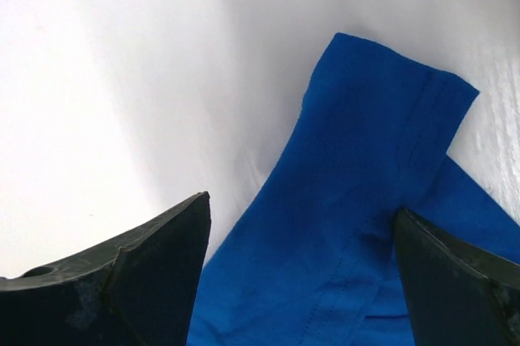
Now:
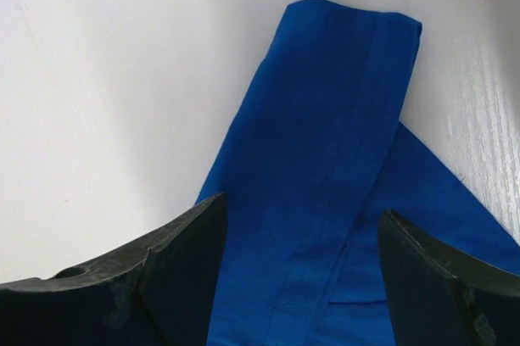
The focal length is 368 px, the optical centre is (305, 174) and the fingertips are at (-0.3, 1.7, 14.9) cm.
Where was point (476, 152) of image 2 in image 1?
[506, 166]
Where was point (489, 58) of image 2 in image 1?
out of view
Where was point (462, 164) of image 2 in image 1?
[491, 178]
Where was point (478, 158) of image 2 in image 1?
[508, 172]
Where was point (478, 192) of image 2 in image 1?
[508, 207]
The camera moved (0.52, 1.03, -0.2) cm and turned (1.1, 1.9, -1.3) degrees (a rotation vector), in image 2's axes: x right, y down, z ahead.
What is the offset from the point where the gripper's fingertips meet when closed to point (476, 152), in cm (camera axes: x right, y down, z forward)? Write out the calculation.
Same point in image 1: (506, 166)
Lens distortion: small
Without the rotation = (506, 166) rotated by (-1.1, -1.9, 1.3) degrees = (490, 177)
Disparity in y = 177 − 152 = 25 px
Pixels from centre = 177 − 174 = 3 px
Depth = (focal length × move down − pixels from centre × move ahead) / disparity = (368 × 1.03 − 3 × (-0.2)) / 25 = (379.04 − (-0.6)) / 25 = 379.64 / 25 = 15.2 cm
Right of the camera = (x − centre x) × depth / focal length = (476 − 305) × 15.2 / 368 = 7.1 cm
Down from the camera = (y − centre y) × depth / focal length = (152 − 174) × 15.2 / 368 = -0.9 cm
Offset = (right, down, depth) − fingertips = (7.1, -0.9, 15.2) − (-0.3, 1.7, 14.9) = (7.4, -2.6, 0.3) cm
If I closed now, would that point be between the fingertips? no
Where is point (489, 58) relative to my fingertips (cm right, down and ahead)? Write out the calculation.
Same point in image 1: out of view, so can't triangulate
Depth by eye ≈ 14.0 cm
Right of the camera = (x − centre x) × depth / focal length = (489 − 305) × 14.0 / 368 = 7.0 cm
Down from the camera = (y − centre y) × depth / focal length = (58 − 174) × 14.0 / 368 = -4.4 cm
Offset = (right, down, depth) − fingertips = (7.0, -4.4, 14.0) − (-0.3, 1.7, 14.9) = (7.3, -6.1, -0.9) cm
If I closed now, would that point be between the fingertips? no
